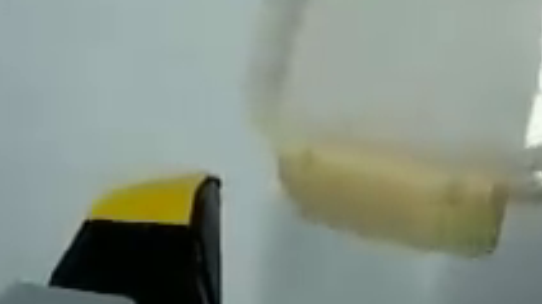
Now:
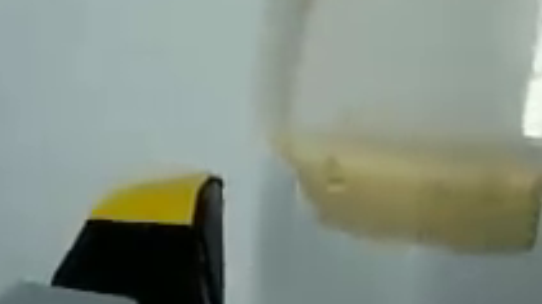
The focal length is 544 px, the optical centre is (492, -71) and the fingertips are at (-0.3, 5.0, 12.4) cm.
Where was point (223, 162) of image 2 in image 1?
[220, 162]
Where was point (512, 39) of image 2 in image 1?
[496, 50]
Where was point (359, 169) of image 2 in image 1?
[335, 165]
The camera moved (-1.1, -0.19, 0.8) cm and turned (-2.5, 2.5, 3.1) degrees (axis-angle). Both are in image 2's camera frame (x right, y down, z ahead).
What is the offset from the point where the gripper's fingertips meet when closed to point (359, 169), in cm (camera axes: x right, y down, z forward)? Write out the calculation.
Same point in image 1: (335, 165)
Lens distortion: large, but it mostly cancels out here
Corrected for the turn = (335, 165) rotated by (2.5, -2.5, -3.1) degrees = (324, 149)
Parallax in x = 324 − 359 = -35 px
Pixels from centre = 324 − 492 = -168 px
Depth = (focal length × move right − pixels from centre × move ahead) ÷ parallax = (544 × (-1.1) − (-168) × 0.8) ÷ (-35) = (-598.4 − (-134.4)) ÷ (-35) = -464 ÷ (-35) = 13.3 cm
Right of the camera ≈ -3.6 cm
Down from the camera ≈ 6.5 cm
Offset = (right, down, depth) − fingertips = (-3.6, 6.5, 13.3) − (-0.3, 5.0, 12.4) = (-3.3, 1.5, 0.9) cm
Would closing now pinch that exact spot? maybe
